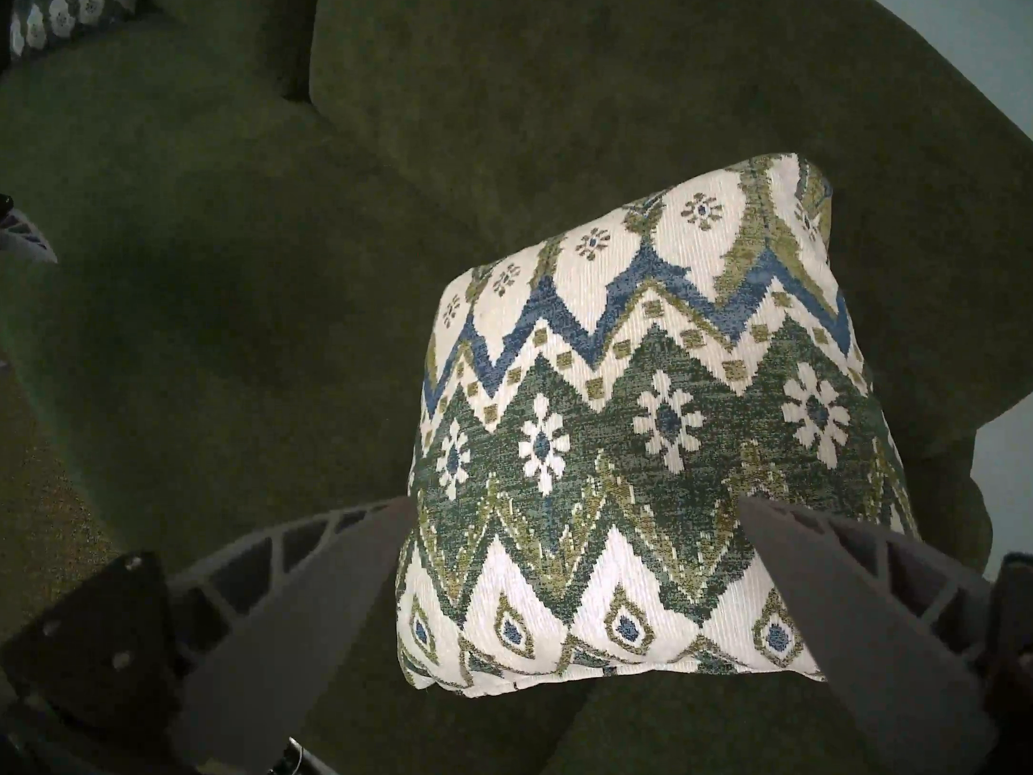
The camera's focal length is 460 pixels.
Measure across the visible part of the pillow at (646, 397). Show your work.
Physical span ≈ 33.9 cm
Edges: (636, 201), (661, 669)
Span in pixels = sqrt((661 - 636)^2 + (669 - 201)^2) = 469 px
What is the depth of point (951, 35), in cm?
47.7
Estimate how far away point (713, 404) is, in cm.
26.4
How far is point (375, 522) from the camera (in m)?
0.089
